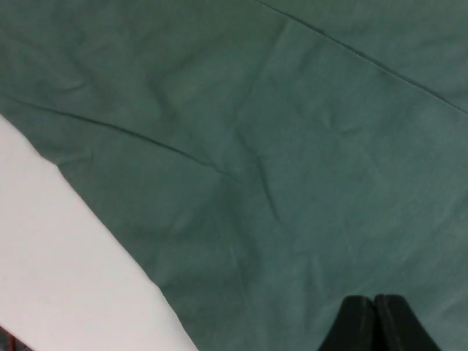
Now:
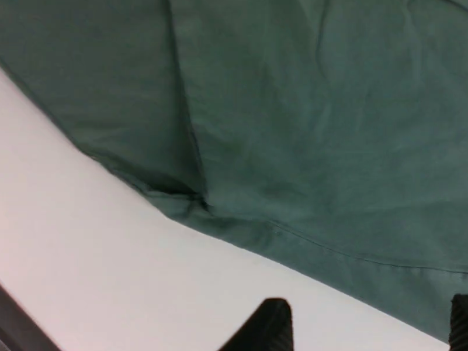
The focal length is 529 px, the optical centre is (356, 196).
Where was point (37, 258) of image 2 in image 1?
[97, 348]
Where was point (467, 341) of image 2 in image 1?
on the gripper
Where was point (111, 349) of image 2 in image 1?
out of view
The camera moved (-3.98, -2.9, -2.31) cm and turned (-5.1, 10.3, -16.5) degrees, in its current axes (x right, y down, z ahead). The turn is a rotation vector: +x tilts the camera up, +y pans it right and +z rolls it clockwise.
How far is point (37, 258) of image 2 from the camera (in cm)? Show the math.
Same point in image 1: (97, 348)
Lens distortion: small
Corrected for the turn = (97, 348) rotated by (5.1, -10.3, 16.5) degrees = (-58, 212)
Shift in x = -58 - 37 = -95 px
Pixels from centre = -58 - 356 = -414 px
Depth = (focal length * move right - pixels from centre * move ahead) / shift = (529 * (-3.98) - (-414) * (-2.31)) / (-95) = (-2105.42 - 956.34) / (-95) = -3061.76 / (-95) = 32.2 cm
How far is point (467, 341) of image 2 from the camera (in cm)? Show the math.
Same point in image 1: it moves with the camera, so can't triangulate
Depth by eye ≈ 10.3 cm
